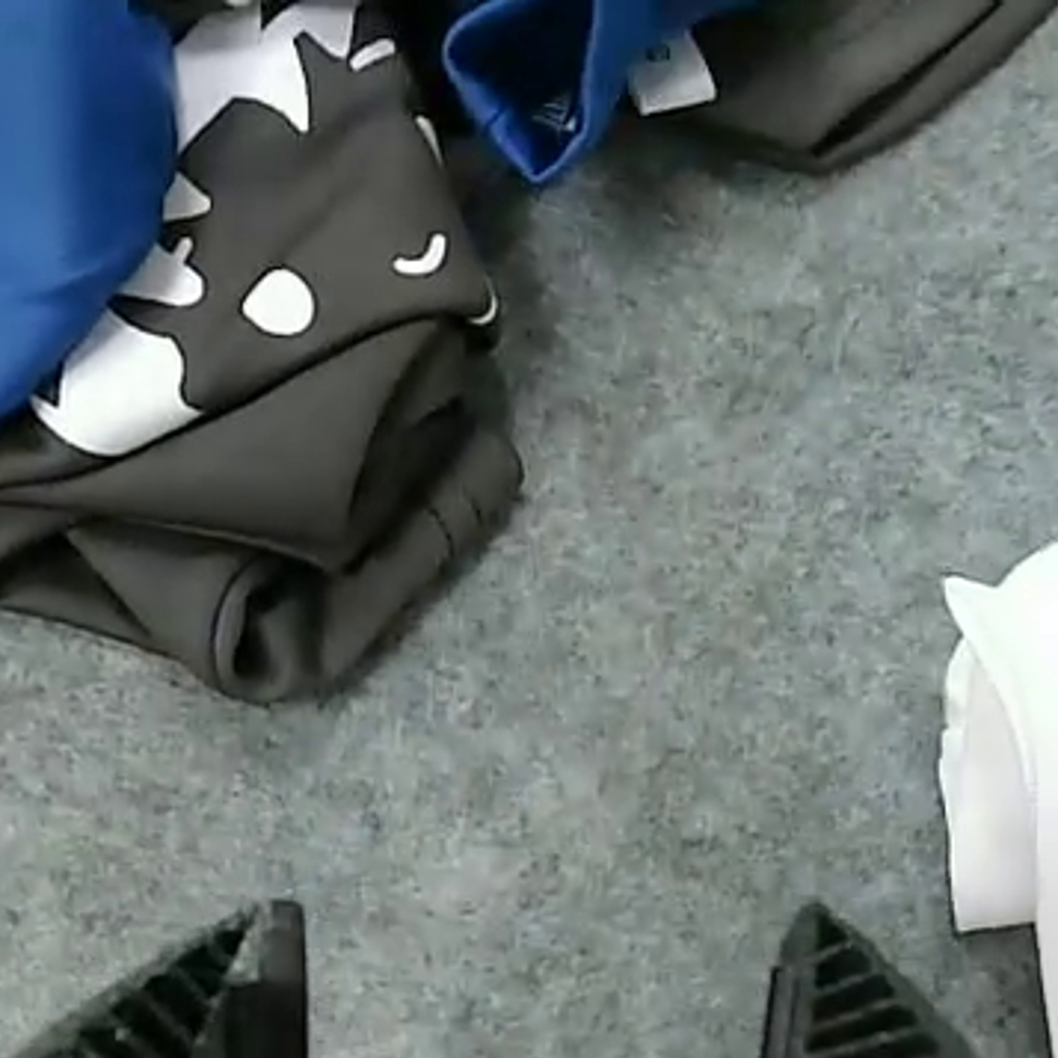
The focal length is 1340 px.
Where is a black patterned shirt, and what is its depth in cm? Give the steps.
Position in the image: (300, 490)
Opposite edges: (155, 650), (425, 116)
Size in pixels = √((425 - 155)² + (650 - 116)²) = 598 px
Real size ≈ 9.5 cm
Distance from the camera = focal length · real size / size in pixels = 1340 · 9.5 / 598 = 21.3 cm
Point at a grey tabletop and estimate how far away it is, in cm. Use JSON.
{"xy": [617, 683], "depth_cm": 22.4}
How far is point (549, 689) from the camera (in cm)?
22.5
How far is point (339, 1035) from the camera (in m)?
0.22
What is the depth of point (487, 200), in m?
0.24
